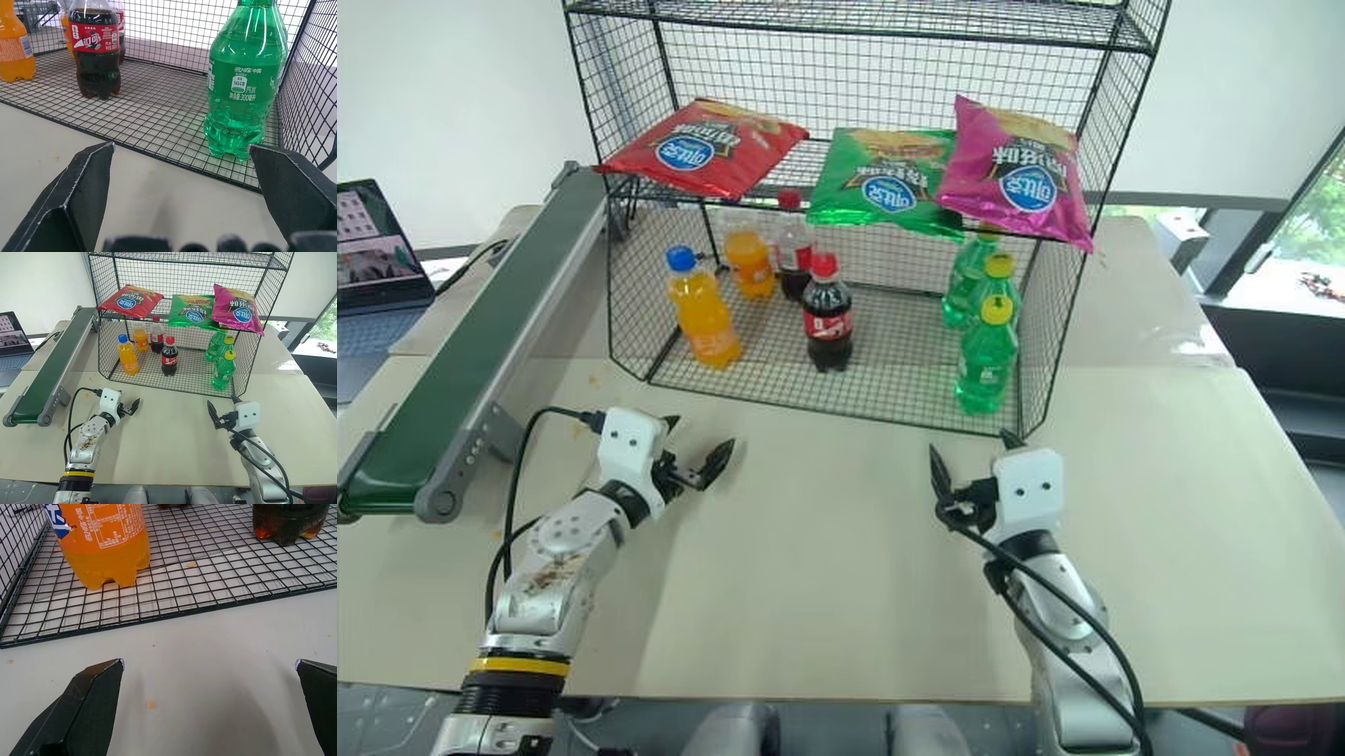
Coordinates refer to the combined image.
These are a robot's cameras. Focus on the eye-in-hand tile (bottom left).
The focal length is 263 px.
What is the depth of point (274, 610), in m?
0.173
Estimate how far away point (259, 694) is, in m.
0.129
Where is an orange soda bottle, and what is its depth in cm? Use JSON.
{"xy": [99, 534], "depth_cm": 16.8}
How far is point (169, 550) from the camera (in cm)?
24.2
